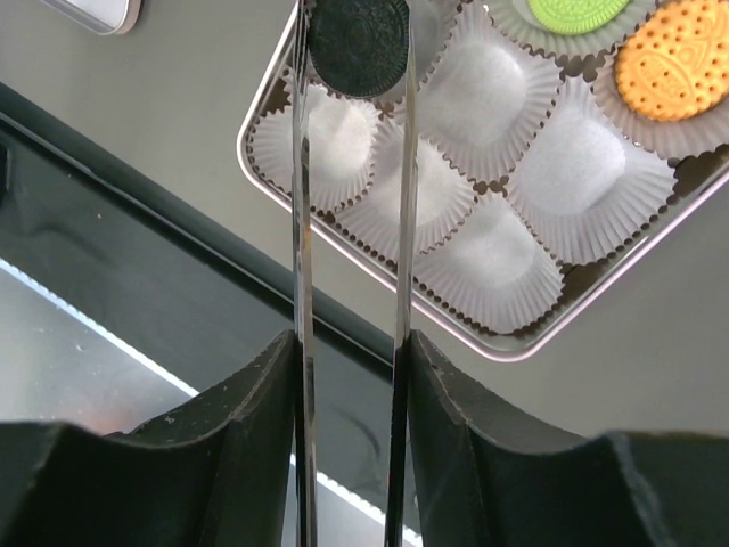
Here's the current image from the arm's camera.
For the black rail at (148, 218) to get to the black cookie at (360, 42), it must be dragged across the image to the right.
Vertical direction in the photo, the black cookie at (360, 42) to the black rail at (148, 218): down.
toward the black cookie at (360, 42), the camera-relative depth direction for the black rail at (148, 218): closer
